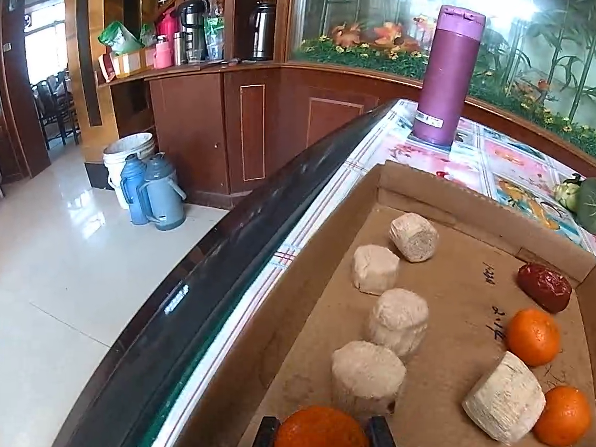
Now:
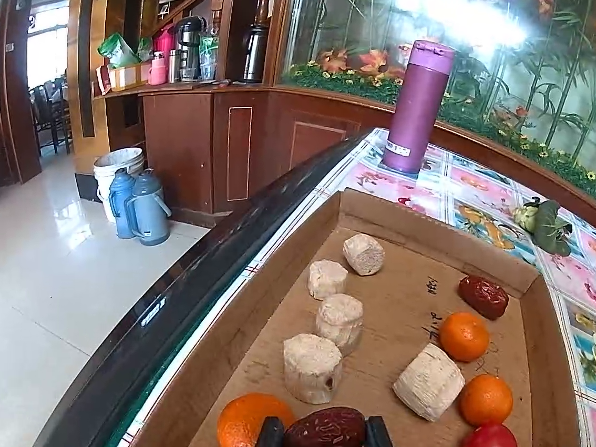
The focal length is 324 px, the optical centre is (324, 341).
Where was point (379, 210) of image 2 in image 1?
[426, 185]
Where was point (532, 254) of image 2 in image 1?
[577, 235]
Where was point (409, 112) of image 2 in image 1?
[441, 81]
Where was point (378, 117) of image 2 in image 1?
[397, 90]
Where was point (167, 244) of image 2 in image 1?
[183, 227]
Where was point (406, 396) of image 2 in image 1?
[481, 417]
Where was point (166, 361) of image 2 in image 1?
[183, 377]
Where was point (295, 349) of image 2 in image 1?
[347, 364]
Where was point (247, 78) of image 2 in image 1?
[257, 55]
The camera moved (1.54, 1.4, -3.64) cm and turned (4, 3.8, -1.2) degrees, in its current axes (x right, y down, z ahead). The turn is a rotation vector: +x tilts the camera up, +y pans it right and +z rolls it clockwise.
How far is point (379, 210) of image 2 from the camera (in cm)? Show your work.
In image 1: (426, 185)
Lens distortion: too large to triangulate
Depth ≈ 26.7 cm
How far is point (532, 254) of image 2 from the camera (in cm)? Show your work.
In image 1: (577, 235)
Lens distortion: too large to triangulate
Depth ≈ 35.0 cm
